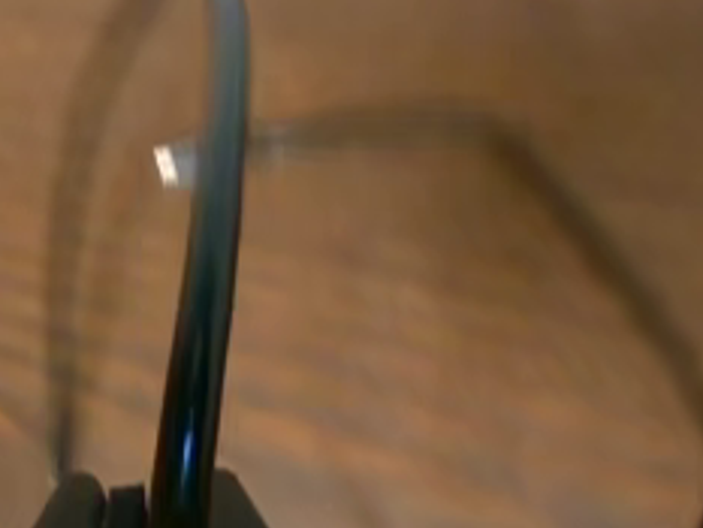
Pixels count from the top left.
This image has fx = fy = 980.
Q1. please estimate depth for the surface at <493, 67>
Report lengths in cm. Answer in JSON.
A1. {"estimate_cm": 32.0}

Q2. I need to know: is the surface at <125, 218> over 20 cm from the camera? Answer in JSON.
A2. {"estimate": true}

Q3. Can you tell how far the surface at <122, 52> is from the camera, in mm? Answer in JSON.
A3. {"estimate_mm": 334}

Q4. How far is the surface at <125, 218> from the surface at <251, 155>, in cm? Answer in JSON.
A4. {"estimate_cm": 4.7}

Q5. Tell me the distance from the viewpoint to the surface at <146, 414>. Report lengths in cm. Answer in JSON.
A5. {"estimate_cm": 30.4}

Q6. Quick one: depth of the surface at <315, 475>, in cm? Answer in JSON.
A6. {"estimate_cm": 29.7}

